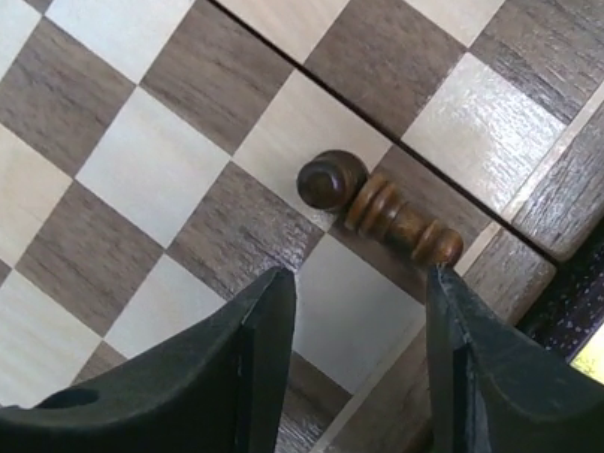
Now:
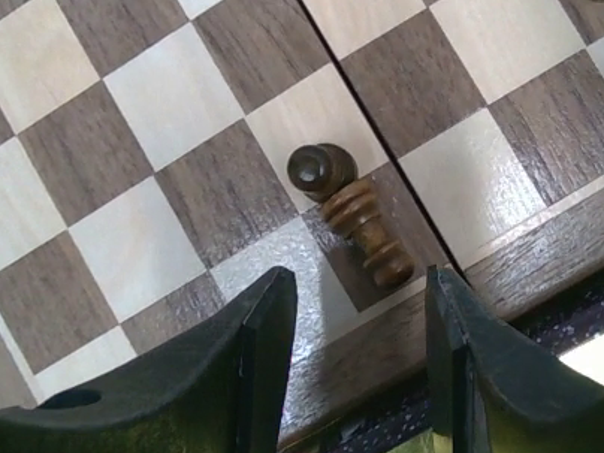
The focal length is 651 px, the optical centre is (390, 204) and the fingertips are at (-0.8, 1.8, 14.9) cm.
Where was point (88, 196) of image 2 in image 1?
[110, 299]
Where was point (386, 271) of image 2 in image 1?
[438, 254]
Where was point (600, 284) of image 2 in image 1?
out of view
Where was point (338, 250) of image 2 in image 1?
[379, 253]
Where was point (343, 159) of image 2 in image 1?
[348, 161]
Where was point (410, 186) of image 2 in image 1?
[423, 160]
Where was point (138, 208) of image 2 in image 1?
[163, 291]
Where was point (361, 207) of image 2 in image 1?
[386, 201]
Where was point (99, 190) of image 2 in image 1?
[118, 289]
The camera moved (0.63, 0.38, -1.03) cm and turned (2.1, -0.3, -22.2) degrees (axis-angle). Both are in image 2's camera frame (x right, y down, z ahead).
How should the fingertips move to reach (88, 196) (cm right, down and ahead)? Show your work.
Match in image 1: (110, 299)
Lens distortion: small
Without the rotation = (110, 299) rotated by (-2.1, 0.3, 22.2) degrees = (93, 210)
Disparity in y = 210 - 196 = 14 px
Pixels from centre = 210 - 204 = 6 px
Depth = (focal length × move down - pixels from centre × move ahead) / disparity = (651 × 0.38 - 6 × (-1.03)) / 14 = (247.38 - (-6.18)) / 14 = 253.56 / 14 = 18.1 cm
Right of the camera = (x - centre x) × depth / focal length = (88 - 390) × 18.1 / 651 = -8.4 cm
Down from the camera = (y - centre y) × depth / focal length = (196 - 204) × 18.1 / 651 = -0.2 cm
From the fingertips = (right, down, depth) - fingertips = (-8.4, -0.2, 18.1) - (-0.8, 1.8, 14.9) = (-7.6, -2.0, 3.2) cm
Between the fingers? no
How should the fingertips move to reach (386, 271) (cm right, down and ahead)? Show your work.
Match in image 1: (438, 254)
Lens distortion: small
Without the rotation = (438, 254) rotated by (-2.1, 0.3, 22.2) degrees = (414, 293)
Disparity in x = 414 - 386 = 28 px
Pixels from centre = 414 - 390 = 24 px
Depth = (focal length × move right - pixels from centre × move ahead) / disparity = (651 × 0.63 - 24 × (-1.03)) / 28 = (410.13 - (-24.72)) / 28 = 434.85 / 28 = 15.5 cm
Right of the camera = (x - centre x) × depth / focal length = (386 - 390) × 15.5 / 651 = -0.1 cm
Down from the camera = (y - centre y) × depth / focal length = (271 - 204) × 15.5 / 651 = 1.6 cm
From the fingertips = (right, down, depth) - fingertips = (-0.1, 1.6, 15.5) - (-0.8, 1.8, 14.9) = (0.7, -0.2, 0.6) cm
Between the fingers? yes
